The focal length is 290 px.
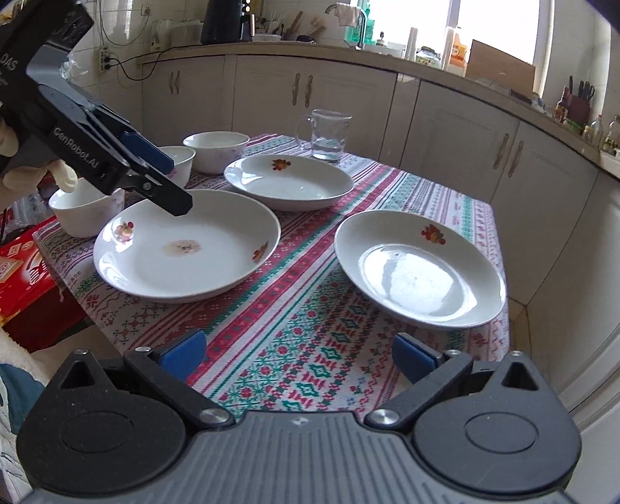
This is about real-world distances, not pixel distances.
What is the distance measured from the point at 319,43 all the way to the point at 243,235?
156.8 centimetres

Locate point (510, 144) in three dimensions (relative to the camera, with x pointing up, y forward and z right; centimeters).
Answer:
(42.2, 73.9, 73.3)

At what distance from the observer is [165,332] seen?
0.204 m

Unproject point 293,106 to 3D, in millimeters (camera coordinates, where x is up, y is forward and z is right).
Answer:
(678, 1101, -29)

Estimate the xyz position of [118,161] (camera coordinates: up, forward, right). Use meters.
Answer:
(0.053, 0.119, -0.092)

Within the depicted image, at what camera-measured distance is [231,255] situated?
0.287 metres

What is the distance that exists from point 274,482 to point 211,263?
253 millimetres

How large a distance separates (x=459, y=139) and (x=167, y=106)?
1.589 meters

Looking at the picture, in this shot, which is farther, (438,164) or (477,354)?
(438,164)

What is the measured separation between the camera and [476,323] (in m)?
0.192

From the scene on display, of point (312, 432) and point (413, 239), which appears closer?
point (312, 432)

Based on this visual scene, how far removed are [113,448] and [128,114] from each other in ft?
6.754

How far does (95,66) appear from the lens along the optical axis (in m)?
1.065

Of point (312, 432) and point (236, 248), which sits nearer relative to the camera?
point (312, 432)

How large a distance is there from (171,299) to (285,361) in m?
0.094

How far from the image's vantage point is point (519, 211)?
2.735 ft

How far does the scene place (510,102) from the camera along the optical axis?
2.085ft

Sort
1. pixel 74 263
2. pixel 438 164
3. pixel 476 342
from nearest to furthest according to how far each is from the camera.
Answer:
1. pixel 476 342
2. pixel 74 263
3. pixel 438 164

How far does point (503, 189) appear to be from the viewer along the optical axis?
83.4cm

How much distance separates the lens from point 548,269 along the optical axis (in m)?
0.848

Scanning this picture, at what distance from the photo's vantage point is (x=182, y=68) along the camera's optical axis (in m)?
1.232

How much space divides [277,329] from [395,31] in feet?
5.415

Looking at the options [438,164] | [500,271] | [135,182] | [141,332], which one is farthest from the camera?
[438,164]
